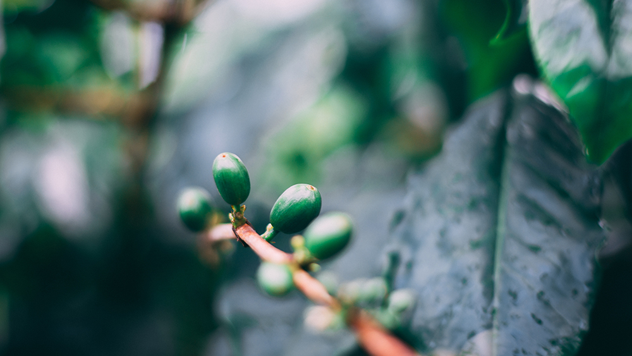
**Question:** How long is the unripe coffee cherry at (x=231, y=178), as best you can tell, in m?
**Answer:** approx. 0.014 metres

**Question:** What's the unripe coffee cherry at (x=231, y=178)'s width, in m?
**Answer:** approx. 0.009 metres

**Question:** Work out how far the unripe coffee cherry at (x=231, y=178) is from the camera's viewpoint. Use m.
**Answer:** approx. 0.104 metres

